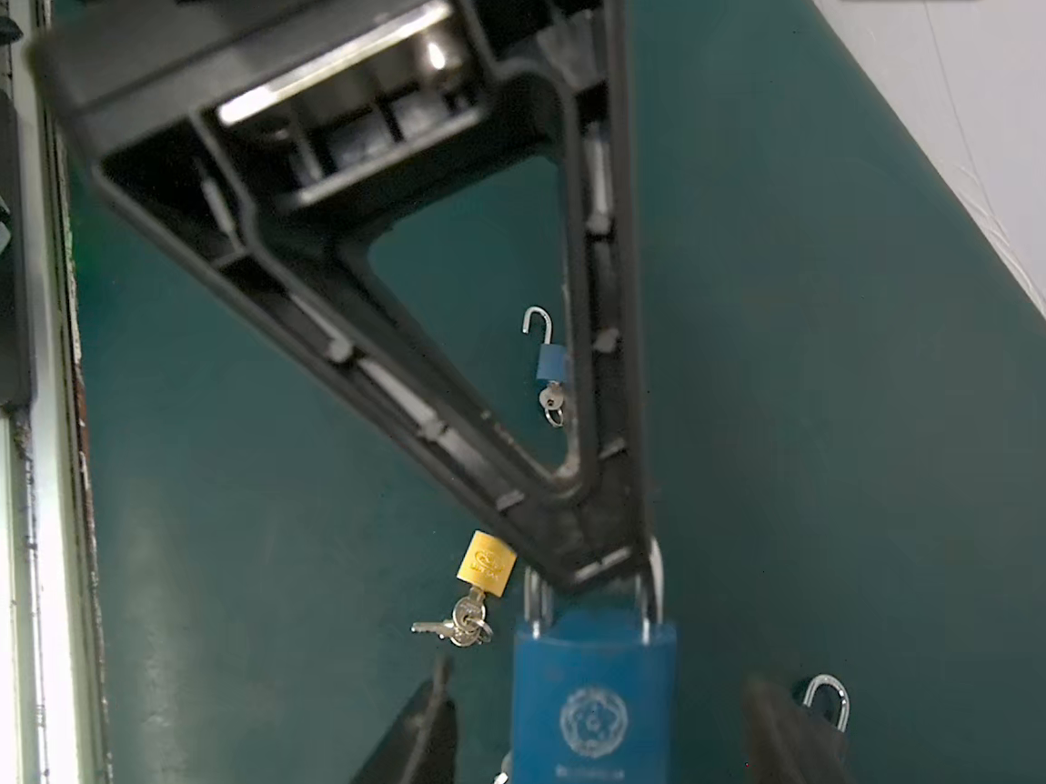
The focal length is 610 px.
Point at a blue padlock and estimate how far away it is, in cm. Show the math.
Location: (589, 715)
Endpoints: (513, 705), (671, 711)
Size in pixels = √((671 - 513)² + (711 - 705)²) = 158 px
True size ≈ 2.3 cm
Depth = focal length × true size / size in pixels = 610 × 2.3 / 158 = 8.9 cm
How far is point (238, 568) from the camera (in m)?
0.29
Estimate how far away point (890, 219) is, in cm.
57.0
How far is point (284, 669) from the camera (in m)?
0.28
